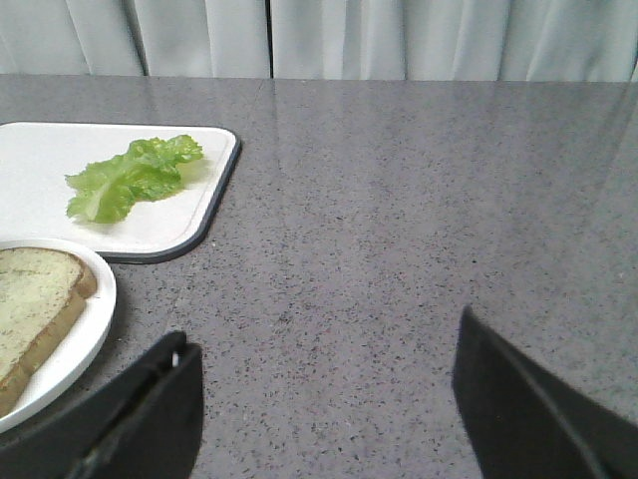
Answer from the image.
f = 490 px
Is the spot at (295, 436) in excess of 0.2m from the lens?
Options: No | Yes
Yes
